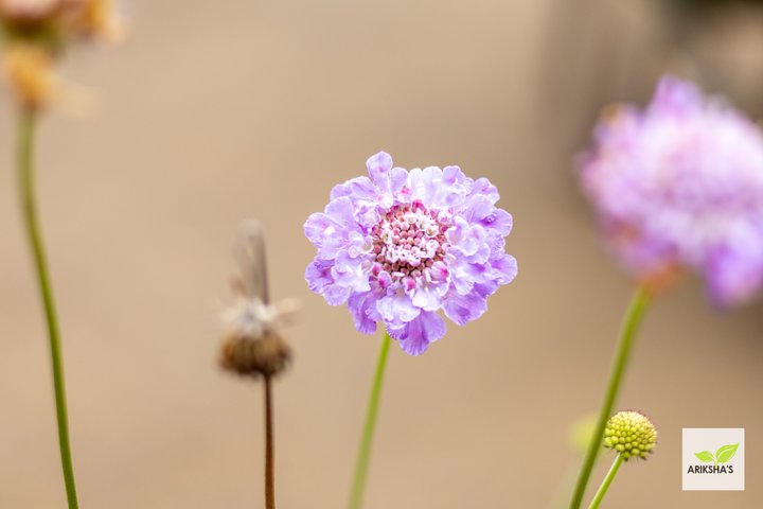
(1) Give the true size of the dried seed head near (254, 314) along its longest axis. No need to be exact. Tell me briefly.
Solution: About 38 mm, I think.
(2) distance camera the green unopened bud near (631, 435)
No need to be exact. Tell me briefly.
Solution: Maybe 350 mm.
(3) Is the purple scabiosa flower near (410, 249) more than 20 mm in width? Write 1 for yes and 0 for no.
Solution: 1
